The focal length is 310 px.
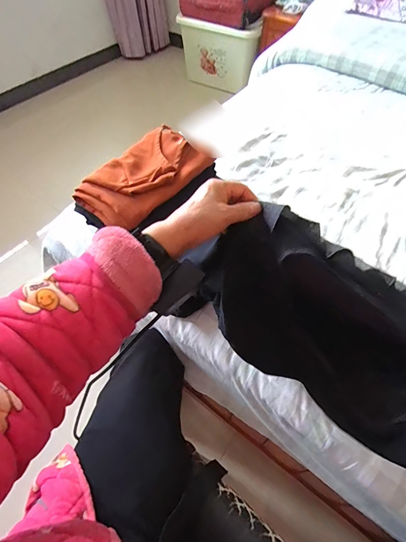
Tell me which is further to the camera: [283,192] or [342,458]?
[283,192]

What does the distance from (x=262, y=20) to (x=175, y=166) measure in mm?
1986

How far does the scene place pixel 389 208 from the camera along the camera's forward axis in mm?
727

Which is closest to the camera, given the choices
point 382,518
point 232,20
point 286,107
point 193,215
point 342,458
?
point 193,215

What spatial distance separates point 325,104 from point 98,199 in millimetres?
911

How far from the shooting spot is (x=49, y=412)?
0.264 meters

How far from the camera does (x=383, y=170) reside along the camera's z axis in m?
0.815

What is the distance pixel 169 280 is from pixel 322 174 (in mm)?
646

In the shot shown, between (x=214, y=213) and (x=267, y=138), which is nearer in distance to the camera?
(x=214, y=213)

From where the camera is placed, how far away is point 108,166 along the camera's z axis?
2.023 ft

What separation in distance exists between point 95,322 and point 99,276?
4.4 centimetres

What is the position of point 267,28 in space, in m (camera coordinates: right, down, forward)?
(0.418, -1.566, 1.970)

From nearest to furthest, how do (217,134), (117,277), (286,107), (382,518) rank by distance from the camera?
(117,277) → (382,518) → (217,134) → (286,107)

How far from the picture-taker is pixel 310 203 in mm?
732

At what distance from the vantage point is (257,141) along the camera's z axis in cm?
90.0

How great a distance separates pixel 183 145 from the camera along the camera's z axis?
63.4 cm

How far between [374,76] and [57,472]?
1.459 meters

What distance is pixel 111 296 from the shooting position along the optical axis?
29.4 centimetres

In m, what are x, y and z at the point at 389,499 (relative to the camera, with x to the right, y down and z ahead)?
(0.268, 0.328, 0.439)

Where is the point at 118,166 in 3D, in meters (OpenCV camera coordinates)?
(-0.168, -0.208, 0.609)

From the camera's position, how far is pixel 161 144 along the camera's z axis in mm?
649

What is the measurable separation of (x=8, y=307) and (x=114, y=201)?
0.330 metres

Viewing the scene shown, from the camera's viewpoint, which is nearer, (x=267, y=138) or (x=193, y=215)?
(x=193, y=215)
